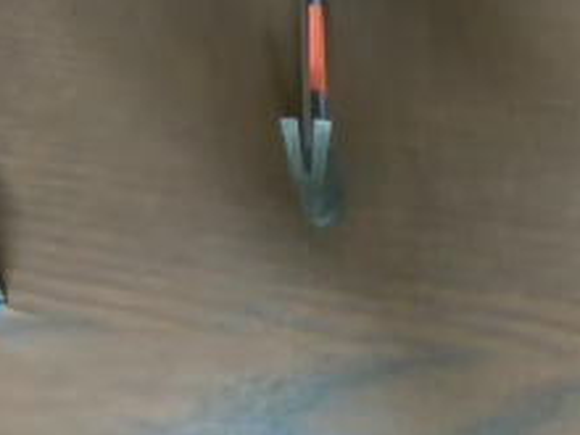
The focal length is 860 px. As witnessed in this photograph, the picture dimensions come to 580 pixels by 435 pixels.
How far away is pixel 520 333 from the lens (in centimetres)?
32.5

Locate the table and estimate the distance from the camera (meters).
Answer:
[359, 383], 0.327 meters

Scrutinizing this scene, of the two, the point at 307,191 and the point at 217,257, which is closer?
the point at 307,191

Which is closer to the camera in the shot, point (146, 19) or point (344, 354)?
point (344, 354)

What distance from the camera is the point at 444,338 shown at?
0.33m

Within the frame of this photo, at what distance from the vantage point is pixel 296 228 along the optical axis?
0.34 m

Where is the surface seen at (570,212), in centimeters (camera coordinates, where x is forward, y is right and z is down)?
(33.1, 11.3, -0.2)

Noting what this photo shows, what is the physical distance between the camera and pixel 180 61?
1.148 ft

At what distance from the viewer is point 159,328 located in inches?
13.17

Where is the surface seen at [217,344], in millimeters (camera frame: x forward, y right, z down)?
(332, -26, 48)

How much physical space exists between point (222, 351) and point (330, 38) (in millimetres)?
131

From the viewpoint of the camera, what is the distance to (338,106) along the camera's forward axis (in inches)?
13.53

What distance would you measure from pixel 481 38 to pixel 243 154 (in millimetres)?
107

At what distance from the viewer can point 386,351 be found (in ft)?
1.07

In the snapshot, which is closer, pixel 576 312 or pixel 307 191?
pixel 307 191

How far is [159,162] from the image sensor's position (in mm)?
344

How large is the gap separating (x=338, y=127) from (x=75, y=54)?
0.11 meters

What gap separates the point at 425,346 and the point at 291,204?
7.6cm
